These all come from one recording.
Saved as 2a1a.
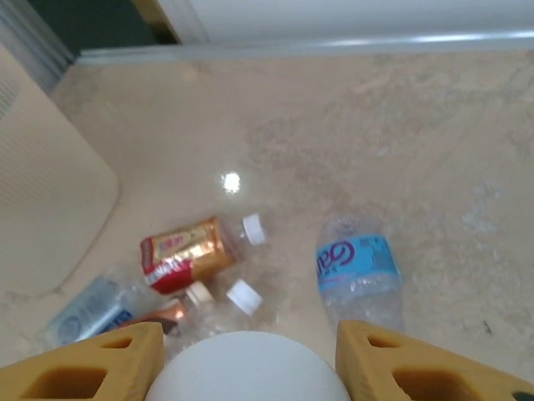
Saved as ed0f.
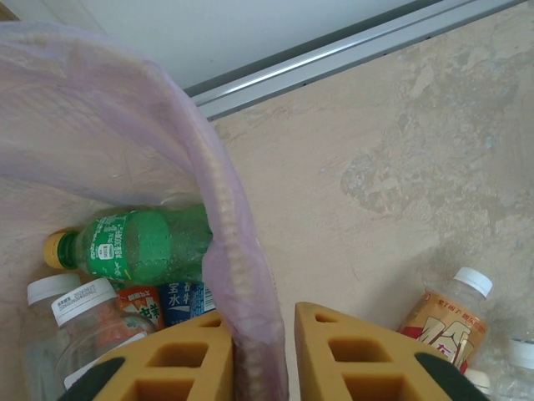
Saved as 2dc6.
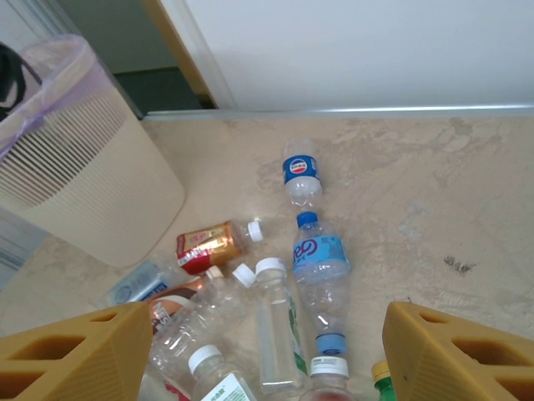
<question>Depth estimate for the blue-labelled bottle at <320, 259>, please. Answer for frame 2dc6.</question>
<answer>407 mm</answer>
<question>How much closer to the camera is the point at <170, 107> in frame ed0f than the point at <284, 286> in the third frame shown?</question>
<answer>325 mm</answer>
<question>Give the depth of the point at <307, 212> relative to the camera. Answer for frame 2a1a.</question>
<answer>478 mm</answer>
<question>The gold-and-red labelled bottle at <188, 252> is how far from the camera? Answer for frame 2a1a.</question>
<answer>431 mm</answer>
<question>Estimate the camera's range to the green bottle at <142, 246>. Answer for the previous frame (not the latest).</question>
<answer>231 mm</answer>
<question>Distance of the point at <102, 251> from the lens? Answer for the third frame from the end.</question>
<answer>544 mm</answer>
